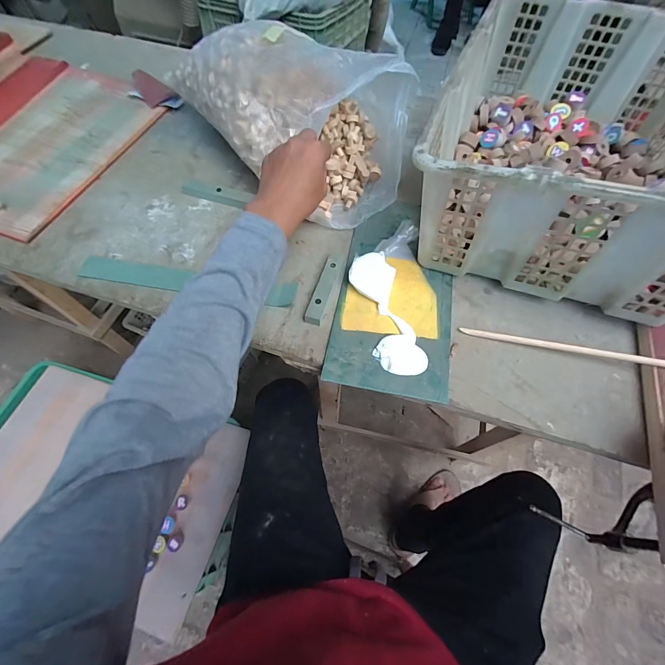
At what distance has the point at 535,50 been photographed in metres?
0.55

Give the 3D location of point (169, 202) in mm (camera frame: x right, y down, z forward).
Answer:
(-253, -203, 520)

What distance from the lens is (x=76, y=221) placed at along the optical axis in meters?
0.50

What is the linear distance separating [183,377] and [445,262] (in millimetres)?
341

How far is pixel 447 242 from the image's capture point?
410 millimetres

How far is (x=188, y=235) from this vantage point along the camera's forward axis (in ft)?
1.62

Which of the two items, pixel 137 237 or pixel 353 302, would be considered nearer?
pixel 353 302

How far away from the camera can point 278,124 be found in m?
0.47

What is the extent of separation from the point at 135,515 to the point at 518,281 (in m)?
0.45

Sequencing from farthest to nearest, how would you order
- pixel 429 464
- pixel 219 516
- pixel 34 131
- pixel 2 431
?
pixel 429 464
pixel 2 431
pixel 219 516
pixel 34 131

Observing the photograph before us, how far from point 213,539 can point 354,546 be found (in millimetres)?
437

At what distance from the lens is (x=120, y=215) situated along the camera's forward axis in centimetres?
50.3

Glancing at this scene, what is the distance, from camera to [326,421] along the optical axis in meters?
0.94

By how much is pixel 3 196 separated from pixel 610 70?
956mm

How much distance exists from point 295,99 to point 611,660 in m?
1.44

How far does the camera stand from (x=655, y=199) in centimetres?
27.4

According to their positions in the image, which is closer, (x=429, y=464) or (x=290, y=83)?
(x=290, y=83)

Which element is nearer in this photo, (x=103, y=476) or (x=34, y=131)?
(x=103, y=476)

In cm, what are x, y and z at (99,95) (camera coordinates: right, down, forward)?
(-42.8, -43.4, 61.3)

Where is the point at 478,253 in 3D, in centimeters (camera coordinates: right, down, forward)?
(17.9, -9.6, 40.9)

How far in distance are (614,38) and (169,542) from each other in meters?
1.17

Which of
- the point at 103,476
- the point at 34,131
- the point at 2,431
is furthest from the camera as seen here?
the point at 2,431

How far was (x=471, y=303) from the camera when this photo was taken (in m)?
0.44
